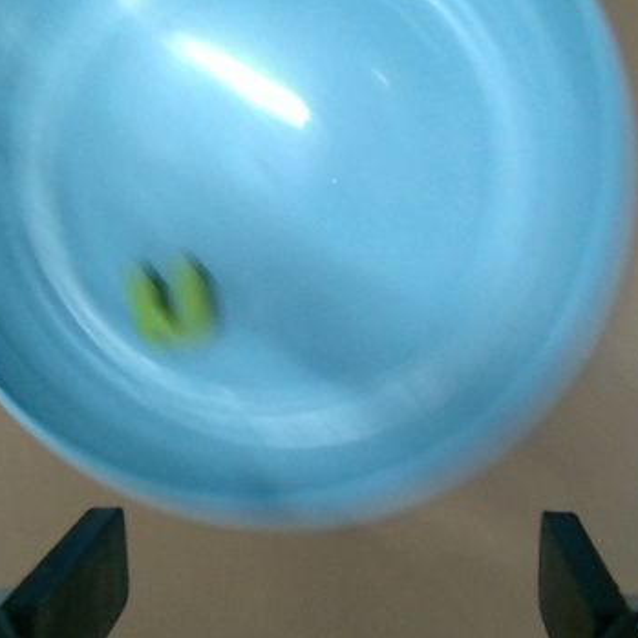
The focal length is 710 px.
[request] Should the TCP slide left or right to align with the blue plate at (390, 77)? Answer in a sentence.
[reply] Compared with the jaws, the blue plate at (390, 77) is off to the right.
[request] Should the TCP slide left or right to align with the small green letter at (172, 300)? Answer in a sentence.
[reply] Compared with the jaws, the small green letter at (172, 300) is off to the left.
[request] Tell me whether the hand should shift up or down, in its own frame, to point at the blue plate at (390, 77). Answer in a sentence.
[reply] In the tool frame, the vertical direction toward the blue plate at (390, 77) is up.
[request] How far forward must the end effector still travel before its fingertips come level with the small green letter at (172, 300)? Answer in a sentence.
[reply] The approach depth from the fingertips to the small green letter at (172, 300) is about 5.9 cm.
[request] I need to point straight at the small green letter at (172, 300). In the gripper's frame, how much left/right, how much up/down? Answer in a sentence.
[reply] Aligning the claw with the small green letter at (172, 300) in gripper coordinates takes 5.3 cm left and 5.2 cm up.
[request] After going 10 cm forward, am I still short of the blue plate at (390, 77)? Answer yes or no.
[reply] no
